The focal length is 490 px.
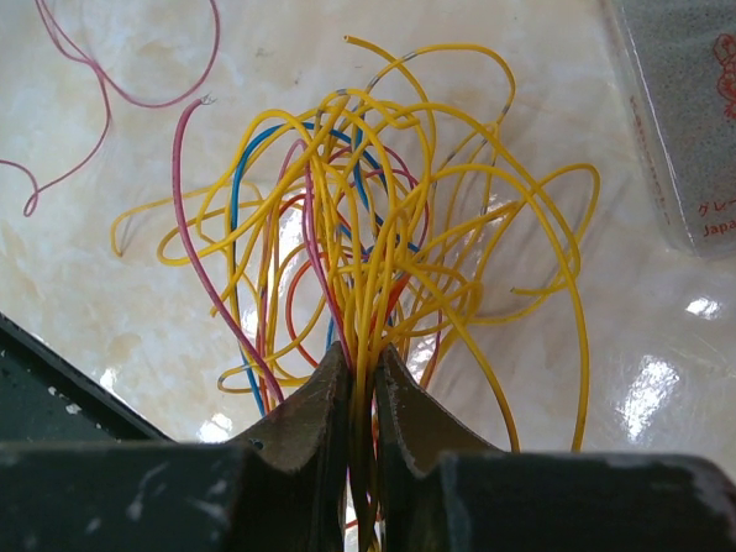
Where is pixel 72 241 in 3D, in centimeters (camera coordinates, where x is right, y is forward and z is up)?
(-16.4, 27.0, 1.9)

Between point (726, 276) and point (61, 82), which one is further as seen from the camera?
point (61, 82)

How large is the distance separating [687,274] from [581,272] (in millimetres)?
35

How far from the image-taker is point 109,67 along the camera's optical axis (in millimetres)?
251

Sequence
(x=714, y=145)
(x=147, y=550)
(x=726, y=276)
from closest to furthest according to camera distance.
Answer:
(x=147, y=550)
(x=714, y=145)
(x=726, y=276)

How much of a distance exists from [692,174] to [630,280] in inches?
1.79

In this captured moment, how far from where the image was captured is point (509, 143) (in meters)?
0.184

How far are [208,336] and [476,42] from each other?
179 millimetres

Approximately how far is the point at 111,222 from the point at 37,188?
58 millimetres

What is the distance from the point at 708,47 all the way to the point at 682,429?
0.127 metres

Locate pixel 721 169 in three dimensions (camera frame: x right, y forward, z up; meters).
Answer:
(0.103, 0.137, 0.031)

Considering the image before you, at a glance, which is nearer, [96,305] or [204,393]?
[204,393]

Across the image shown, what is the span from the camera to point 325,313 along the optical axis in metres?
0.213

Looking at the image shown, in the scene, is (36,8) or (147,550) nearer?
(147,550)

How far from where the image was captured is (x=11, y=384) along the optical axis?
0.966 ft

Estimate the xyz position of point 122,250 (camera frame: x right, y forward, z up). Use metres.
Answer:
(-0.129, 0.257, 0.014)

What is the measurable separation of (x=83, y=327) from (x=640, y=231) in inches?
11.05

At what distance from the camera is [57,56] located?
26.3 centimetres

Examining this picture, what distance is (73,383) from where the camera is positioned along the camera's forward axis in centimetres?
28.1

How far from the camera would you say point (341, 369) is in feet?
0.379

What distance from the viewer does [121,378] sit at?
0.869 ft

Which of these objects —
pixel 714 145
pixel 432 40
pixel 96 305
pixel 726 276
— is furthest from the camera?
pixel 96 305

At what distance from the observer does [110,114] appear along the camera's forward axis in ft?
0.830
